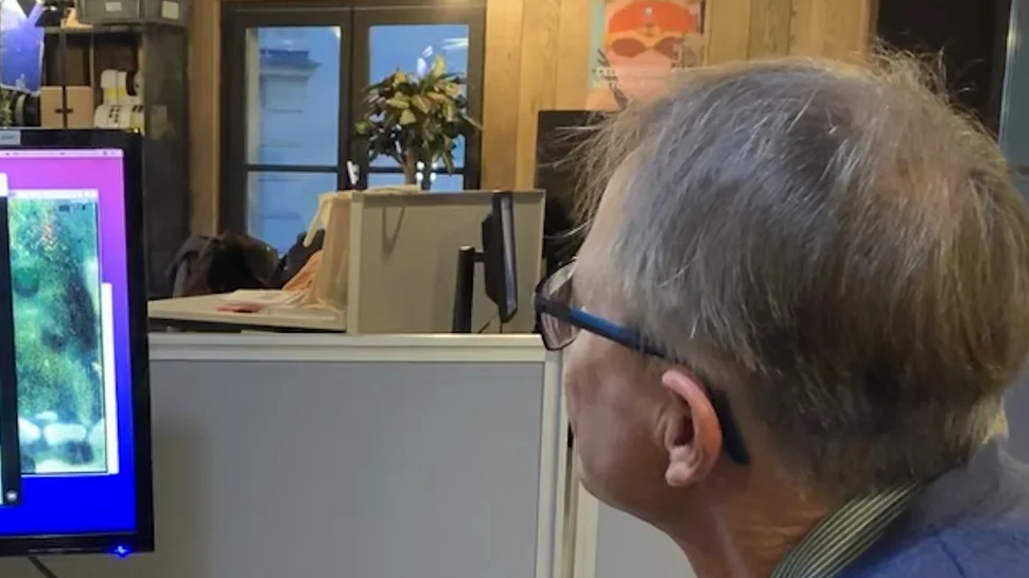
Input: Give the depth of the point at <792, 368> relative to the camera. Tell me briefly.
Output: Along the camera's viewing axis, the point at <792, 368> is 1.18 m out.
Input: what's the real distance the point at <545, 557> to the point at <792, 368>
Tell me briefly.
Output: The real-world distance between the point at <545, 557> and the point at <792, 368> is approximately 0.88 m.
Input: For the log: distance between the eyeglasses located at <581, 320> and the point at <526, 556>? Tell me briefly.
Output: distance from the eyeglasses located at <581, 320> to the point at <526, 556> is roughly 0.78 m
